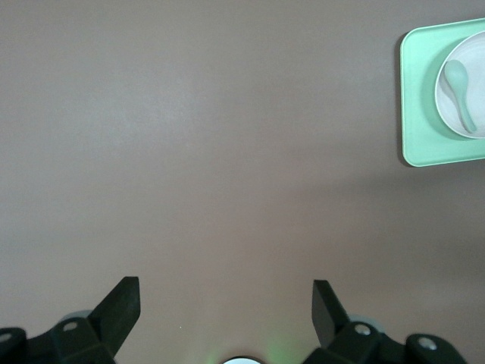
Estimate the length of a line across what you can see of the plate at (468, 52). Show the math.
Actual span ≈ 17.0 cm
Edges: (459, 43), (459, 134)
Span in the image = 134 − 43 = 91 px
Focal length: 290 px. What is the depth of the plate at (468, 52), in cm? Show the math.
Distance = focal length × actual span / span in the image = 290 × 17.0 / 91 = 54.2 cm
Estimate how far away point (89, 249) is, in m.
0.657
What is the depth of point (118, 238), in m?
0.651
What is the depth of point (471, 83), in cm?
56.7
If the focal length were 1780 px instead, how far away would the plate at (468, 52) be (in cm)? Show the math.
Distance = focal length × actual span / span in the image = 1780 × 17.0 / 91 = 332.5 cm
